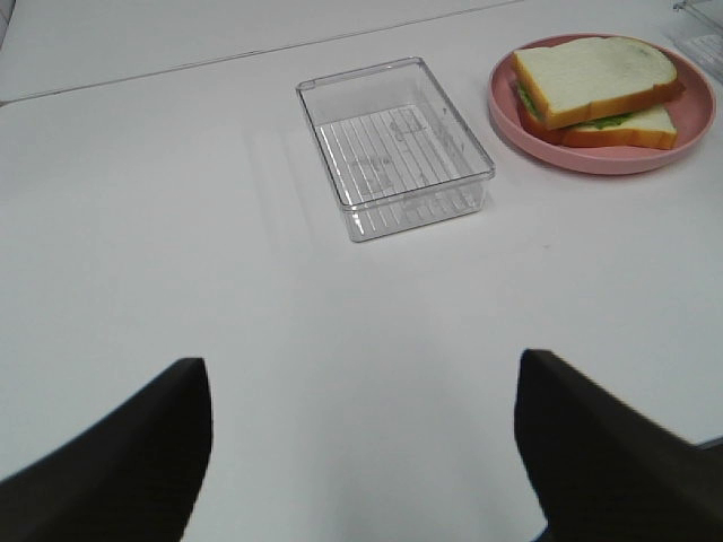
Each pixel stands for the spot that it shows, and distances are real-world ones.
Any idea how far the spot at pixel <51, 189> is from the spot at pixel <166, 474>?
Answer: 533 mm.
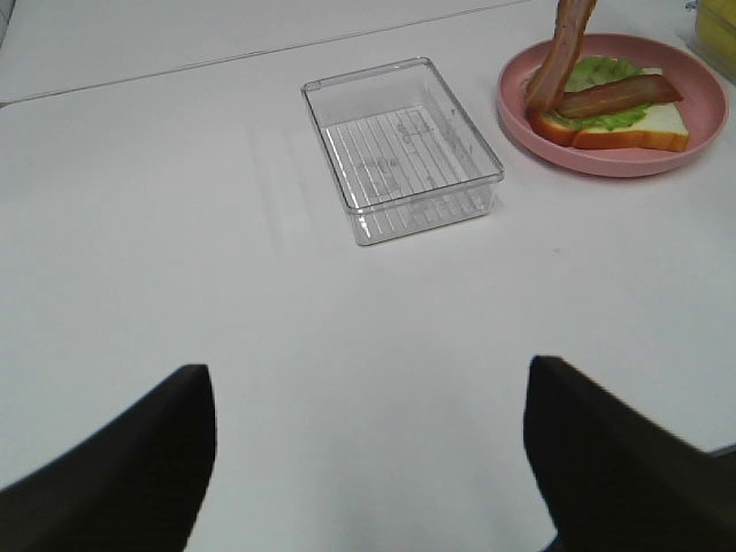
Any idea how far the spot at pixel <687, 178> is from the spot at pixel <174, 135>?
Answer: 495 mm.
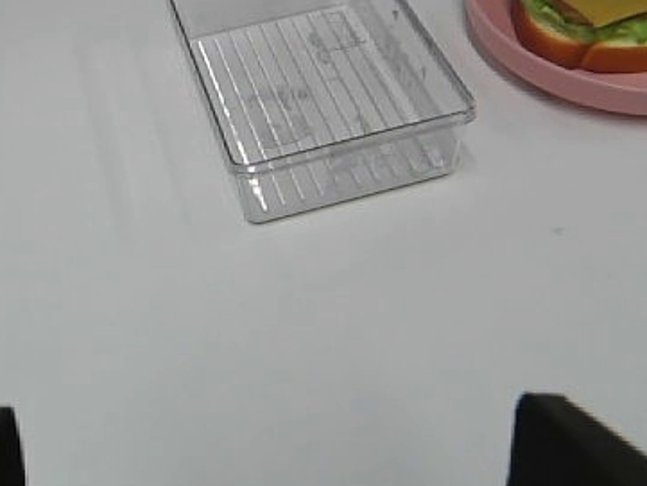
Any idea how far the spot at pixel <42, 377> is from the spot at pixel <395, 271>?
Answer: 182 mm.
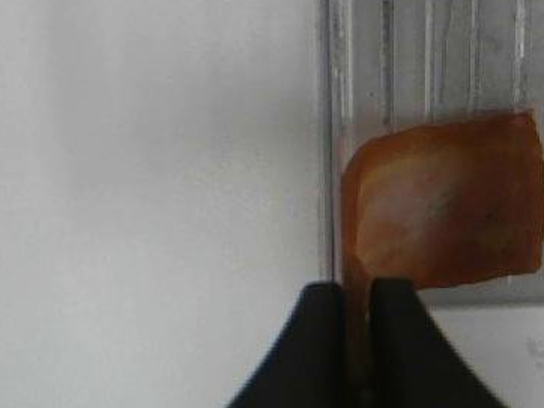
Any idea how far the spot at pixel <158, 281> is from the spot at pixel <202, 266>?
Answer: 12 mm.
